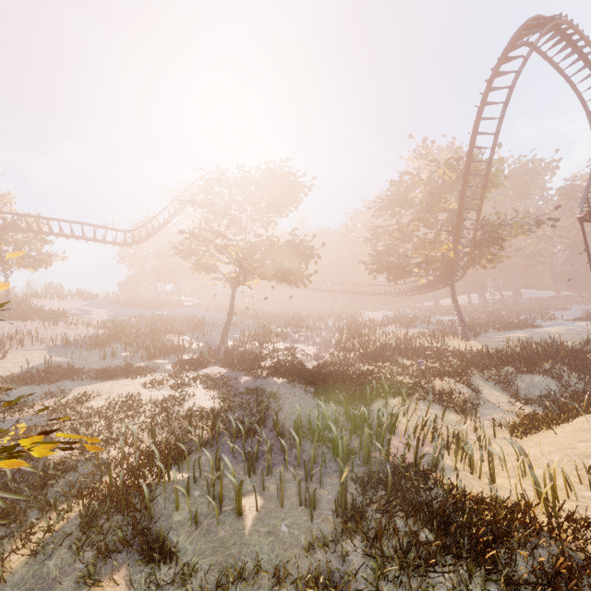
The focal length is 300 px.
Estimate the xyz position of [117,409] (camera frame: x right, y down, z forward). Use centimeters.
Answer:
(-753, 483, 1252)

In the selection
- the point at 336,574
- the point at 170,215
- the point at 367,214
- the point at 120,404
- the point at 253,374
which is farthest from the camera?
the point at 367,214

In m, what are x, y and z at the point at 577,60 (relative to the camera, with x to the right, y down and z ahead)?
(21.63, -18.02, 22.66)

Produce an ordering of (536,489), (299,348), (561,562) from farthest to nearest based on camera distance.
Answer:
(299,348)
(536,489)
(561,562)

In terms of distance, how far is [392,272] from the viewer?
3400cm

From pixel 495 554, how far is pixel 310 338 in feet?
80.8

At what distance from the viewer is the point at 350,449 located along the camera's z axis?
9.06m

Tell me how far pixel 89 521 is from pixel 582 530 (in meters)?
10.4

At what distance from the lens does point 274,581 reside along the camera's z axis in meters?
4.68

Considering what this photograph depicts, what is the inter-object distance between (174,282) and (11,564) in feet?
172

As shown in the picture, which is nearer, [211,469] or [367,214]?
[211,469]

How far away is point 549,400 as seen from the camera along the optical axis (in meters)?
15.0

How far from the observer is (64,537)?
20.0 ft

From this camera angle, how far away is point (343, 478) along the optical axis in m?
6.48

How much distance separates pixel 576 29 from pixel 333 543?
106ft

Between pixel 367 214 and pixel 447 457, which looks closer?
pixel 447 457

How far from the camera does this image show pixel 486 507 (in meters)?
7.30

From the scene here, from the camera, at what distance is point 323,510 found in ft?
21.9

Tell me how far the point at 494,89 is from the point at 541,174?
201ft

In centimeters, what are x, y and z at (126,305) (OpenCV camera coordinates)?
(-2495, 144, 4375)

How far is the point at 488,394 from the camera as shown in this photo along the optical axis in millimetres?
16016

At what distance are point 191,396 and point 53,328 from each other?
2151cm

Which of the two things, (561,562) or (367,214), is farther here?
(367,214)
